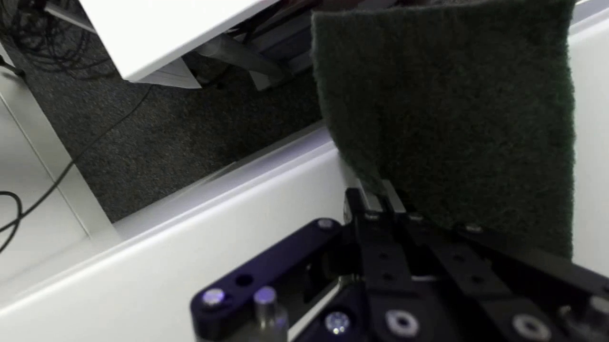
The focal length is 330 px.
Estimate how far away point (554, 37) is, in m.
0.149
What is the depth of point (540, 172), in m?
0.158
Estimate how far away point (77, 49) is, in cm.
109.7
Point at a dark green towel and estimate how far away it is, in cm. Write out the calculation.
Pixel: (445, 88)
Opposite edges: (328, 127), (573, 128)
Span in pixels = sqrt((573 - 328)^2 + (128 - 127)^2) = 245 px
Actual span ≈ 11.5 cm
Distance = focal length * actual span / span in pixels = 330 * 11.5 / 245 = 15.5 cm
